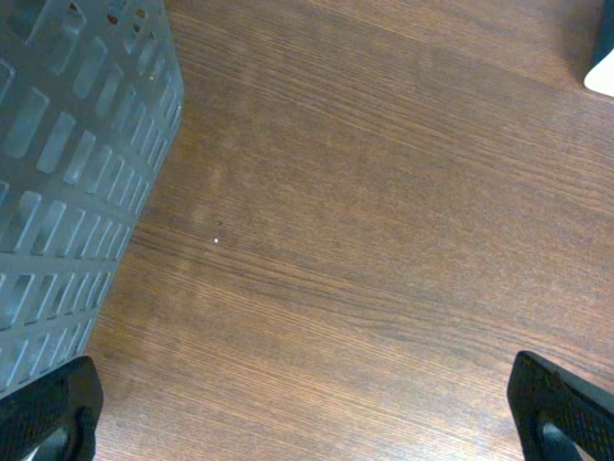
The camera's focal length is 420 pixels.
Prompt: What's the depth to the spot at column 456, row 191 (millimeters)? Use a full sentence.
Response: The spot at column 456, row 191 appears at a camera distance of 383 millimeters.

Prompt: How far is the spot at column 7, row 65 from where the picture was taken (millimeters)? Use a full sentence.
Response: From where the picture was taken, the spot at column 7, row 65 is about 132 millimeters away.

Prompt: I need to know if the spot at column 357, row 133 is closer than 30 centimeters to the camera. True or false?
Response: false

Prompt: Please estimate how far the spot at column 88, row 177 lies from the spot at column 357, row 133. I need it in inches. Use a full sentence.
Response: The estimated distance from the spot at column 357, row 133 to the spot at column 88, row 177 is 9.4 inches.

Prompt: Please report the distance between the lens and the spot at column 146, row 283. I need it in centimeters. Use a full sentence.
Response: Relative to the camera, the spot at column 146, row 283 sits at a depth of 35.6 centimeters.

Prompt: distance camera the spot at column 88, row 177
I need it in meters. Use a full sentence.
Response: The spot at column 88, row 177 lies at roughly 0.227 meters from the camera.

